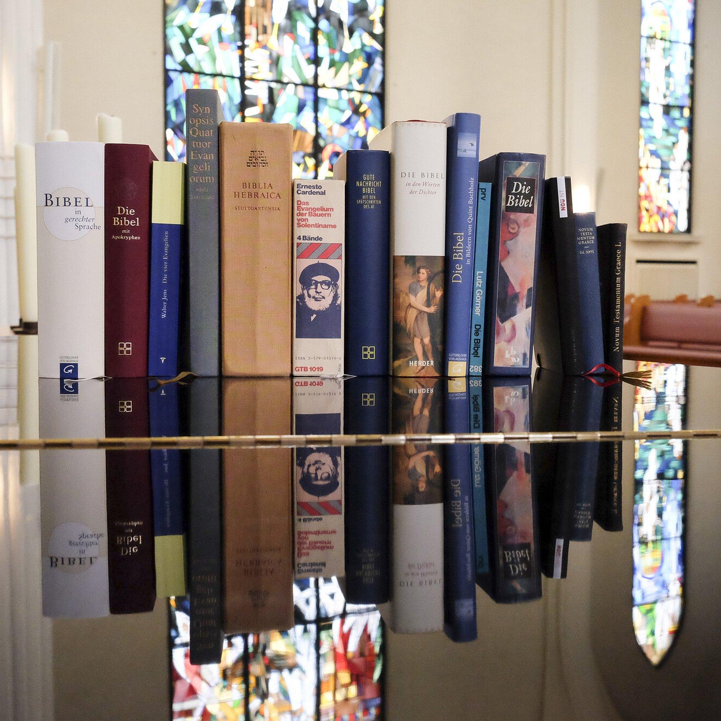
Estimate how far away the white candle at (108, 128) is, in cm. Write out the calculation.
Endpoints: (105, 113), (105, 143)
True span ≈ 6.7 cm
Span in the image = 143 − 113 = 30 px
Focal length ≈ 650 px
Depth = focal length × true span ÷ span in the image = 650 × 6.7 ÷ 30 = 145.2 cm
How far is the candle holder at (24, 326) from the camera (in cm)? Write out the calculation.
Endpoints: (9, 327), (38, 327)
True span ≈ 7.2 cm
Span in the image = 38 − 9 = 29 px
Depth = focal length × true span ÷ span in the image = 650 × 7.2 ÷ 29 = 161.4 cm
